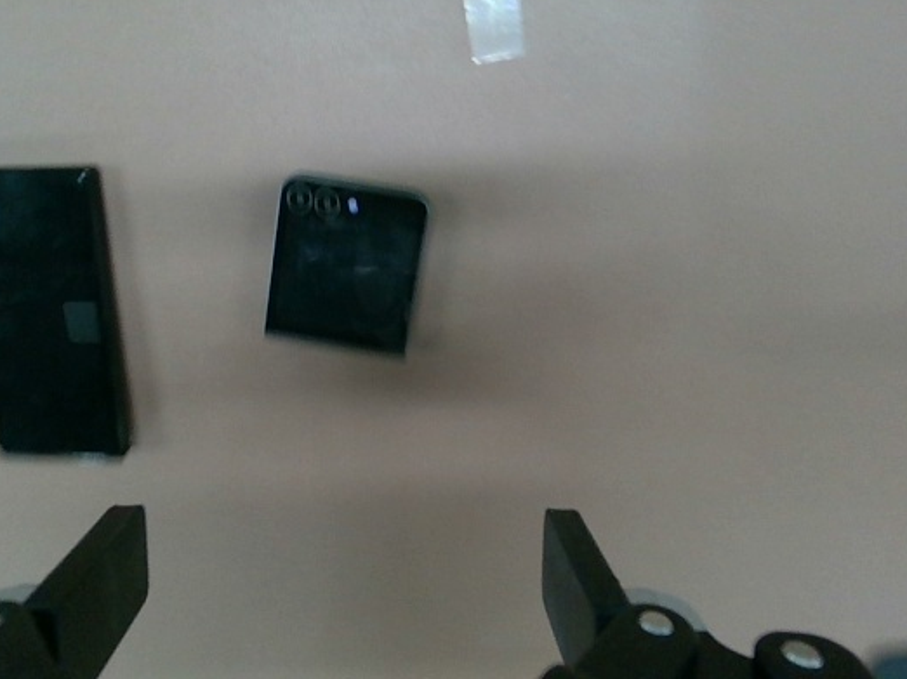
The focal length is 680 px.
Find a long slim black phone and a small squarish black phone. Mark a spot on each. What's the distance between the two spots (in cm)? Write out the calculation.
Long slim black phone: at (46, 308), depth ≈ 34.3 cm
Small squarish black phone: at (348, 266), depth ≈ 32.5 cm
Gap in the image plane ≈ 15.7 cm
Depth gap = 34.3 − 32.5 = 1.8 cm
Total distance = √(gap in the image plane² + depth gap²) = √(15.7² + 1.8²) = 15.8 cm
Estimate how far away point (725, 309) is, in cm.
33.4
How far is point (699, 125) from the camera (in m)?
0.312
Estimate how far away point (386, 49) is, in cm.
31.0
